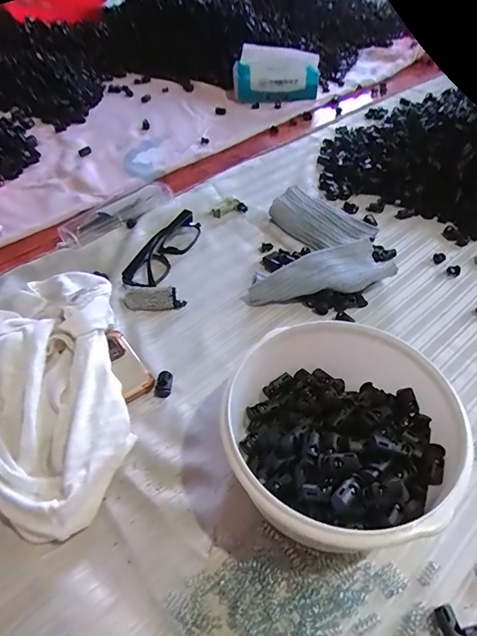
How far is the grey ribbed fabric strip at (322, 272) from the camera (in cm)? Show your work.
Edges: (247, 298), (393, 261)
True span ≈ 16.3 cm
Span in pixels = √((393 − 247)² + (298 − 261)²) = 151 px
Focal length ≈ 420 px
Distance = focal length × true span / span in pixels = 420 × 16.3 / 151 = 45.3 cm
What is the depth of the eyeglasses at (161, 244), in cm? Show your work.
Edges: (191, 211), (127, 286)
True span ≈ 11.6 cm
Span in pixels = √((191 − 127)² + (286 − 211)²) = 99 px
Distance = focal length × true span / span in pixels = 420 × 11.6 / 99 = 49.2 cm
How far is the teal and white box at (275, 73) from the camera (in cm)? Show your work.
Edges: (233, 73), (318, 73)
True span ≈ 16.0 cm
Span in pixels = 318 − 233 = 85 px
Distance = focal length × true span / span in pixels = 420 × 16.0 / 85 = 79.1 cm
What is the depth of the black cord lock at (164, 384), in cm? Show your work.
Edges: (166, 370), (161, 398)
True span ≈ 2.6 cm
Span in pixels = √((166 − 161)² + (398 − 370)²) = 28 px
Distance = focal length × true span / span in pixels = 420 × 2.6 / 28 = 39.0 cm
